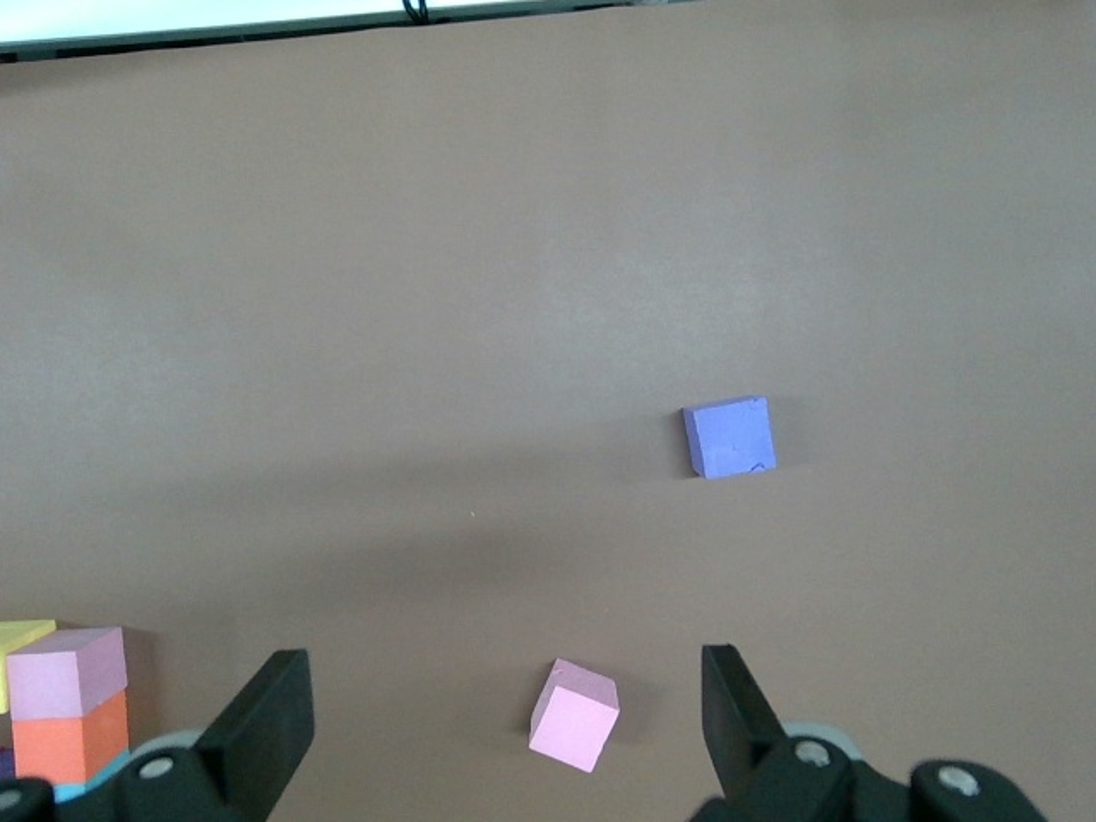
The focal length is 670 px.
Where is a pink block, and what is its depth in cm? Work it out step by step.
Location: (576, 711)
Edge pixels: (557, 759), (592, 674)
Span in pixels = √((592 − 557)² + (759 − 674)²) = 92 px
Real span ≈ 7.7 cm
Distance from the camera = focal length × real span ÷ span in pixels = 670 × 7.7 ÷ 92 = 56.1 cm
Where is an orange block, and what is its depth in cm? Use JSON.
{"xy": [62, 752], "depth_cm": 58.0}
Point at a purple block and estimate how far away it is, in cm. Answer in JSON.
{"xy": [65, 672], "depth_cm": 57.6}
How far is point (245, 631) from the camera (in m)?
0.629
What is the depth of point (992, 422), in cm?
60.1
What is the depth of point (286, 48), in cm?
60.1
